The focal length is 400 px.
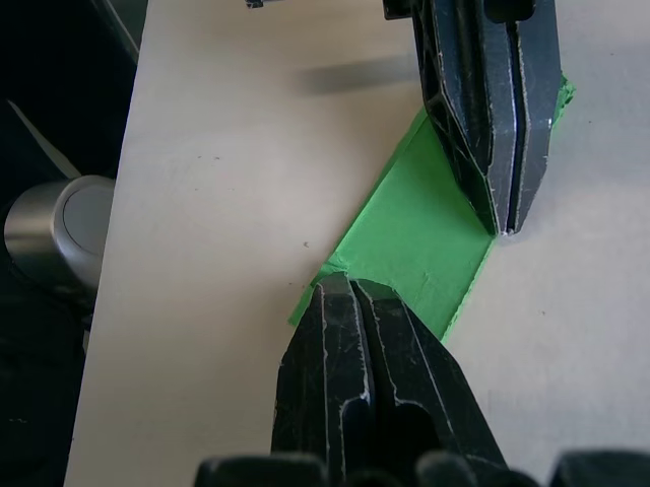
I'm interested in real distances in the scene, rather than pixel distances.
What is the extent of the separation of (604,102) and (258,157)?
113 mm

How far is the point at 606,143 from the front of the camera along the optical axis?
119mm

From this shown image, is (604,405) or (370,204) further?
(370,204)

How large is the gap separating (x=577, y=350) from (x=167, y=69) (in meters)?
0.169

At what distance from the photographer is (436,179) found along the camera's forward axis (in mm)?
119

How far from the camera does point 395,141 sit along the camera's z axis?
0.423 feet

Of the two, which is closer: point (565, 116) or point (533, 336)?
point (533, 336)

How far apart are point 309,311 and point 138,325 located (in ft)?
0.207

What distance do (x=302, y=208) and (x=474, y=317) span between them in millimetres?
59

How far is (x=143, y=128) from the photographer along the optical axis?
0.146 m

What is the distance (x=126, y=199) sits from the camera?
13.3 centimetres

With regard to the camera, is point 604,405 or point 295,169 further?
point 295,169

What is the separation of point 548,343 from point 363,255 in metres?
0.052

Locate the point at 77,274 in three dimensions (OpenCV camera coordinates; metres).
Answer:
(-0.175, 0.024, 0.277)

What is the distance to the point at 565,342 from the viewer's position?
3.84 inches

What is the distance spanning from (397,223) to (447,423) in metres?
0.066

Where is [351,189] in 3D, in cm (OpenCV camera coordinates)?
(0.8, -1.6, 12.4)

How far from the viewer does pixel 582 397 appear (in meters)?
0.092

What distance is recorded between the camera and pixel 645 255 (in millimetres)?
104

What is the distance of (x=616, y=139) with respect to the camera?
120 mm

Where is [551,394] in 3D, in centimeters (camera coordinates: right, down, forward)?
(5.4, 3.7, 9.3)
